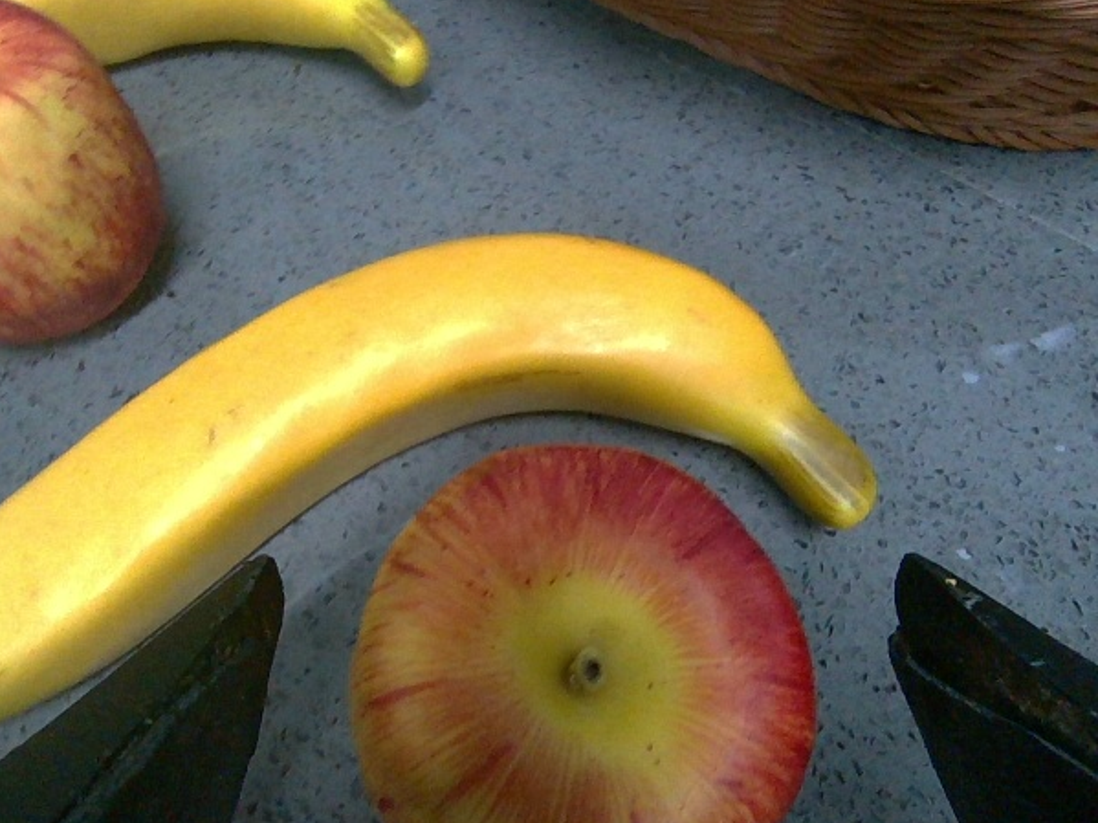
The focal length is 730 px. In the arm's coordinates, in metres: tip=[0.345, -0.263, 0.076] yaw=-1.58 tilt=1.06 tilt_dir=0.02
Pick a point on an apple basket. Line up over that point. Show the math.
Apple basket: pixel (977, 54)
Where the gripper would land: (575, 567)
Offset right in the image ≈ 0.104 m
Offset up in the image ≈ 0.135 m
Image right, in the arm's axes = (cos(yaw), sin(yaw)) = (cos(-1.58), sin(-1.58)) = (-0.009, -1.000)
Image up, in the arm's axes = (-sin(yaw), cos(yaw)) = (1.000, -0.009)
Move = offset right × image right + offset up × image up = 0.104 × (-0.009, -1.000) + 0.135 × (1.000, -0.009) = (0.134, -0.105) m
New position = tip + move = (0.345, -0.263) + (0.134, -0.105) = (0.479, -0.368) m
Length of the move = √(0.134² + (-0.105)²) = 0.170 m
Lined up before the move (within 0.02 m)? 0.170 ≥ 0.02, so no
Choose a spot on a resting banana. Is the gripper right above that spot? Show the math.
Resting banana: pixel (431, 340)
Where the gripper would land: (575, 567)
Offset right in the image ≈ -0.025 m
Offset up in the image ≈ 0.053 m
Image right, in the arm's axes = (cos(yaw), sin(yaw)) = (cos(-1.58), sin(-1.58)) = (-0.009, -1.000)
Image up, in the arm's axes = (-sin(yaw), cos(yaw)) = (1.000, -0.009)
Move = offset right × image right + offset up × image up = -0.025 × (-0.009, -1.000) + 0.053 × (1.000, -0.009) = (0.053, 0.025) m
New position = tip + move = (0.345, -0.263) + (0.053, 0.025) = (0.398, -0.238) m
Length of the move = √(0.053² + 0.025²) = 0.059 m
Lined up (within 0.02 m)? 0.059 ≥ 0.02, so no
